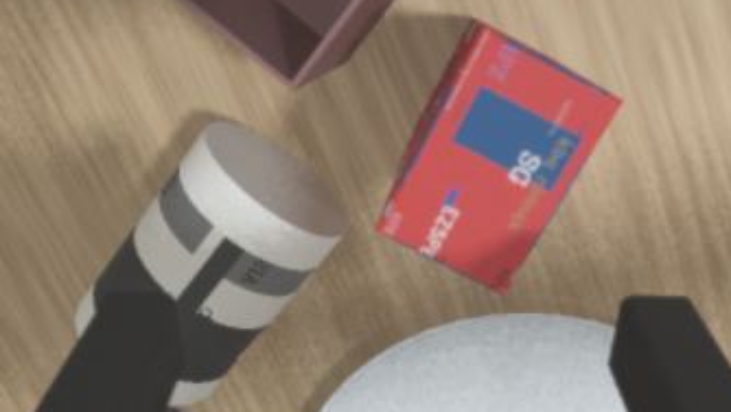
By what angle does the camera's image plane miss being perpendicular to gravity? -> approximately 18°
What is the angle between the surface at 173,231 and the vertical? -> approximately 59°
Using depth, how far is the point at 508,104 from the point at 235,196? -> approximately 9.8 cm
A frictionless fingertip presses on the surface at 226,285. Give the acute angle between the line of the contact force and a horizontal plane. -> approximately 72°
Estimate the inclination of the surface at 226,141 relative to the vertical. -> approximately 0°
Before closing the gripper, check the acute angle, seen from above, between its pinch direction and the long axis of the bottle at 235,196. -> approximately 52°
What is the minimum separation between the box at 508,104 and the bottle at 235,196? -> approximately 3.3 cm
